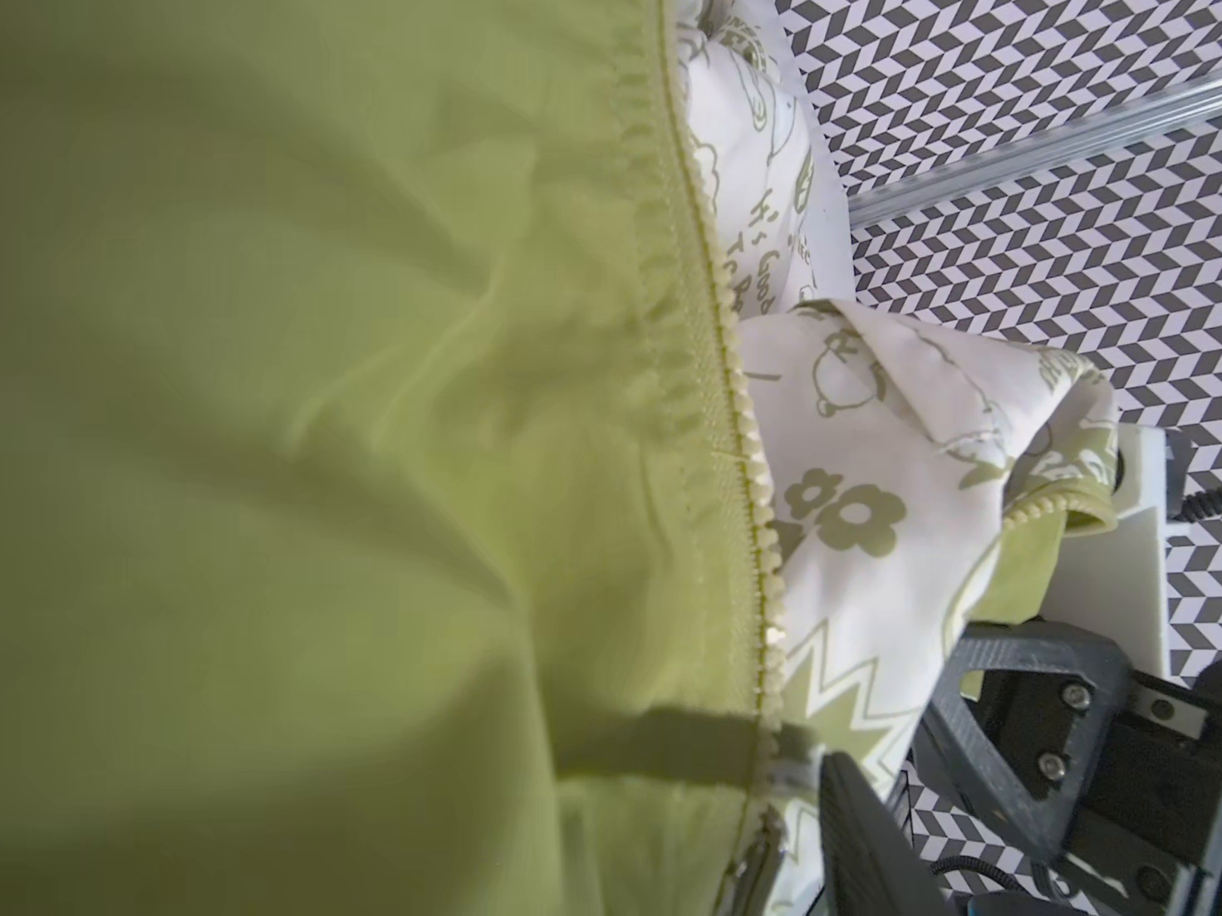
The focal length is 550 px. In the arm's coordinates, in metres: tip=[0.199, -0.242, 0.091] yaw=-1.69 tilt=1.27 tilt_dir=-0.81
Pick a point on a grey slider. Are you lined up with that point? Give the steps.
Grey slider: at (755, 865)
Where the gripper would land if it went straight down: (689, 783)
Error right in the picture: about -0.002 m
Error up in the picture: about -0.009 m
Picture right, in the arm's axes = (cos(yaw), sin(yaw)) = (cos(-1.69), sin(-1.69)) = (-0.119, -0.993)
Picture up, in the arm's axes = (-sin(yaw), cos(yaw)) = (0.993, -0.119)
Move = error right * picture right + error up * picture up = -0.002 * (-0.119, -0.993) + (-0.009) * (0.993, -0.119) = (-0.009, 0.003) m
Goal = tip + move = (0.199, -0.242) + (-0.009, 0.003) = (0.190, -0.239) m
Length of the move = sqrt((-0.009)^2 + 0.003^2) = 0.009 m
Lined up (within 0.02 m)? 0.009 < 0.02, so yes
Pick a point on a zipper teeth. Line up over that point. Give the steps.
Zipper teeth: at (755, 472)
Where the gripper would land if it went straight down: (689, 783)
Error right in the picture: about -0.010 m, ignoring height (the point only appears right of the landing spot because of the viewpoint)
Error up in the picture: about 0.046 m
Picture right, in the arm's axes = (cos(yaw), sin(yaw)) = (cos(-1.69), sin(-1.69)) = (-0.119, -0.993)
Picture up, in the arm's axes = (-sin(yaw), cos(yaw)) = (0.993, -0.119)
Move = error right * picture right + error up * picture up = -0.010 * (-0.119, -0.993) + 0.046 * (0.993, -0.119) = (0.047, 0.004) m
Goal = tip + move = (0.199, -0.242) + (0.047, 0.004) = (0.246, -0.238) m
Length of the move = sqrt(0.047^2 + 0.004^2) = 0.047 m
Already lined up (within 0.02 m)? 0.047 >= 0.02, so no
